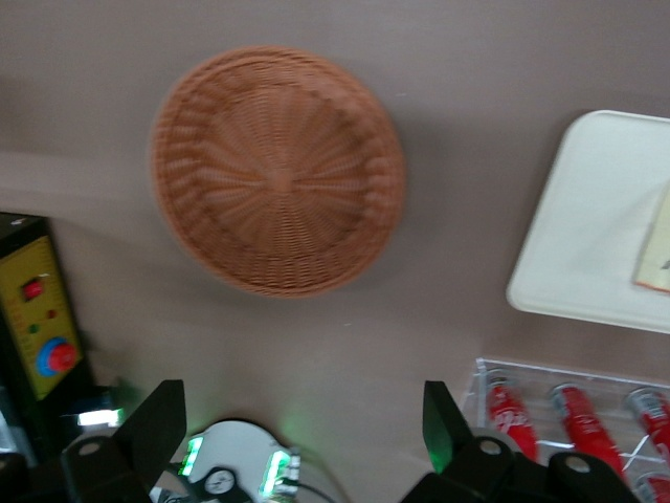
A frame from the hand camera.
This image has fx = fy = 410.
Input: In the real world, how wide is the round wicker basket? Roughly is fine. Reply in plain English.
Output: Maybe 29 centimeters.
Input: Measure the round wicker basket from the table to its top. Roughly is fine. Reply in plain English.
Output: It stands 5 centimeters high.
